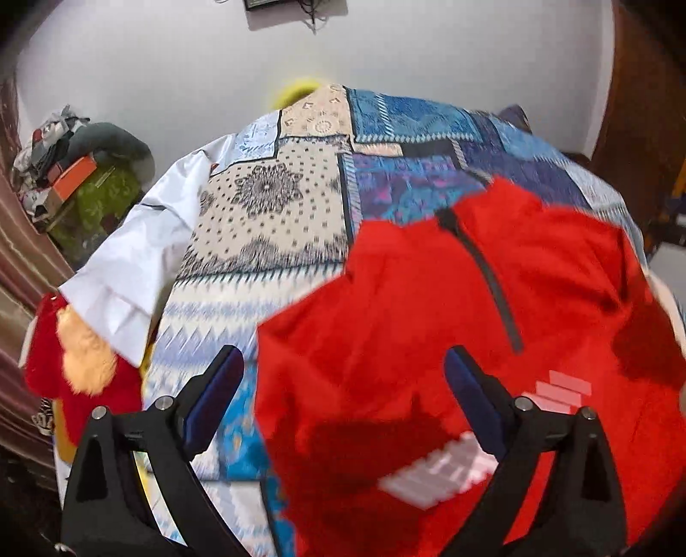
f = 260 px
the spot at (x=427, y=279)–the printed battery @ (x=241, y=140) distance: printed battery not found
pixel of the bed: (x=274, y=205)
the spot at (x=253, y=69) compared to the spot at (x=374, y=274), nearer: the spot at (x=374, y=274)
